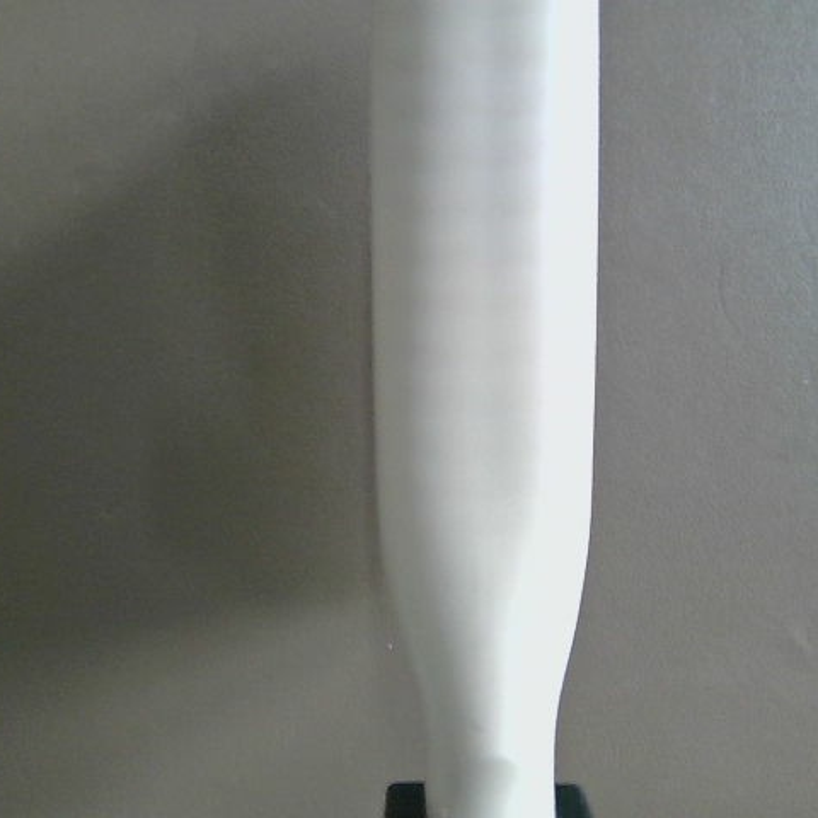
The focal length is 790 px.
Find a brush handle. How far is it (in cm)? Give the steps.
Pixel: (486, 84)
Opposite edges: (377, 408), (593, 408)
Span in the image = 593 - 377 = 216 px
Actual span: about 3.1 cm
Distance = focal length * actual span / span in the image = 790 * 3.1 / 216 = 11.3 cm
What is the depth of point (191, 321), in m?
0.210
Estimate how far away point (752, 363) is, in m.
0.210
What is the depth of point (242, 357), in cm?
21.1
